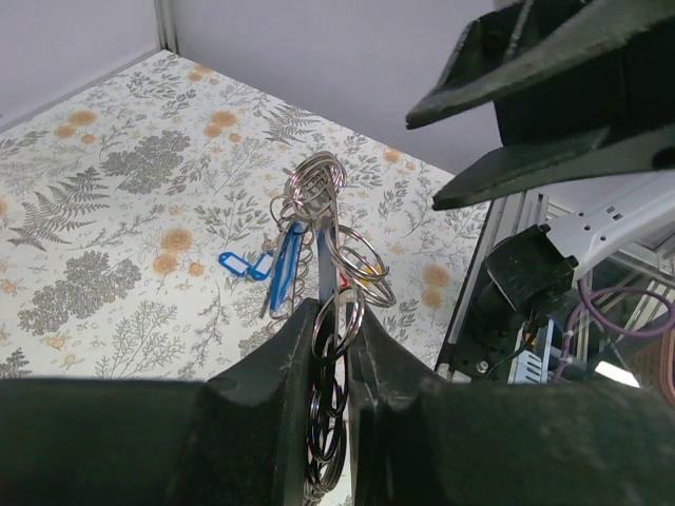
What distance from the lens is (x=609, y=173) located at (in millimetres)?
140

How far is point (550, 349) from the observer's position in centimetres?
53.9

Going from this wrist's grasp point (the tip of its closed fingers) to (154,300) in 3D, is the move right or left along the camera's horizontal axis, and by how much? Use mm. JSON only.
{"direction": "left", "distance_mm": 215}

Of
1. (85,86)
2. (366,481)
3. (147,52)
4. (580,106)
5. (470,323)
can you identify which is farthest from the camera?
(147,52)

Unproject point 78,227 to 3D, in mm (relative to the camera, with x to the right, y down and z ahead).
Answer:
(-338, -41, 525)

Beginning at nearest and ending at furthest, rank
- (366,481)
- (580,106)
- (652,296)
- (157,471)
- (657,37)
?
(157,471) → (366,481) → (657,37) → (580,106) → (652,296)

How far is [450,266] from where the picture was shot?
59.7 cm

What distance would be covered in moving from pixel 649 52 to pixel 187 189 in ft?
1.853

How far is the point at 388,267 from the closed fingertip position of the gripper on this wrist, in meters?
0.431

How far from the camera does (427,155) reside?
784mm

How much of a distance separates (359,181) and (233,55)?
1.318 feet

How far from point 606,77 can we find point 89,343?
494mm

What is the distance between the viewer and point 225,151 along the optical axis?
66.4cm

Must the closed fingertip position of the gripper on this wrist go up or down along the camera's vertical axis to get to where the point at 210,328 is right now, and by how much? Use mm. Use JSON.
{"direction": "down", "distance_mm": 62}

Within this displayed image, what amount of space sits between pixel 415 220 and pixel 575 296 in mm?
260

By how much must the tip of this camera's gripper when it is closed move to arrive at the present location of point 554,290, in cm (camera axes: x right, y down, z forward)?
(23.1, 1.5, 28.3)

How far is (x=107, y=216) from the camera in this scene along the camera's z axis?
0.544 metres

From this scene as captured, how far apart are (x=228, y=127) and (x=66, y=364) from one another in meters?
0.448

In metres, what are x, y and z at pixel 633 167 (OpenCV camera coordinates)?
(0.101, -0.032, 0.140)

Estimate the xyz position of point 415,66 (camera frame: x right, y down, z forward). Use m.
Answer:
(0.126, -0.321, 0.683)

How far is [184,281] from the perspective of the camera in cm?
50.3

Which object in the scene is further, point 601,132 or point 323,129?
point 323,129

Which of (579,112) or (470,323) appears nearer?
(579,112)

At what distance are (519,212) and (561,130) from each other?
1.893ft

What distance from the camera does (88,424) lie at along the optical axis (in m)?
0.031

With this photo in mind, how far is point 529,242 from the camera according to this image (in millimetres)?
443

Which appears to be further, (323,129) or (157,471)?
(323,129)
